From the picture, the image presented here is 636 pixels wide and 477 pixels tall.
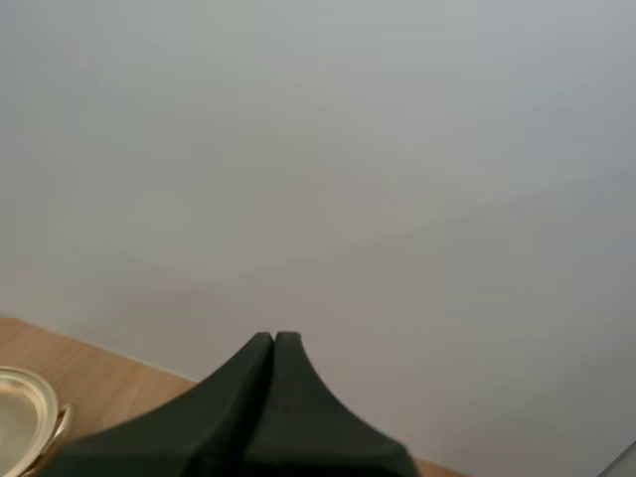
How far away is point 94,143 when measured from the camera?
42.7cm

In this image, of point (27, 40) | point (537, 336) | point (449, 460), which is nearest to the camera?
point (27, 40)

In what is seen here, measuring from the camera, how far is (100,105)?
0.404m

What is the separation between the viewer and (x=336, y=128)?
1.227 feet

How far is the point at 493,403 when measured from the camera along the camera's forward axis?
1.655 ft

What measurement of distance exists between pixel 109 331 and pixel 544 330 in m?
0.591

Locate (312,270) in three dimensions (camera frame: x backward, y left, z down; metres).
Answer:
(-0.457, 0.009, 0.034)

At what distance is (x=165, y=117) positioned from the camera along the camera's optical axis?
0.398m

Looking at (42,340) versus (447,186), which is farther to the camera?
(42,340)

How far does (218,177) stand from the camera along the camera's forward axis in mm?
421

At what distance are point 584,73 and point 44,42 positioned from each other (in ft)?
1.655

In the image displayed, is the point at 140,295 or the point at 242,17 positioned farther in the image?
the point at 140,295

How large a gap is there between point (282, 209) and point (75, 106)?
0.814 ft

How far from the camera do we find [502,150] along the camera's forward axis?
1.179ft

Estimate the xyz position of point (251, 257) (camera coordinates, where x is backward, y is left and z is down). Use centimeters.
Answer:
(-46.4, 8.2, 1.9)

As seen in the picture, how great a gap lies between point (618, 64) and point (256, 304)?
1.433ft

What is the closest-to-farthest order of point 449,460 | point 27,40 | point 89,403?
point 27,40 < point 89,403 < point 449,460

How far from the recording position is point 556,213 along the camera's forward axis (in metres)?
0.379

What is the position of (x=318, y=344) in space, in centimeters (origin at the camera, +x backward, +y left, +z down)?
(-50.8, 0.3, 13.4)

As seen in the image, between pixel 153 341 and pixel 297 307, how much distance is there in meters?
0.241

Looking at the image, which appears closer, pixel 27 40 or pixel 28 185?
pixel 27 40

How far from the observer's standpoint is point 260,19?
33.8 centimetres

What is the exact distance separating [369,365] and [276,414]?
0.469 metres
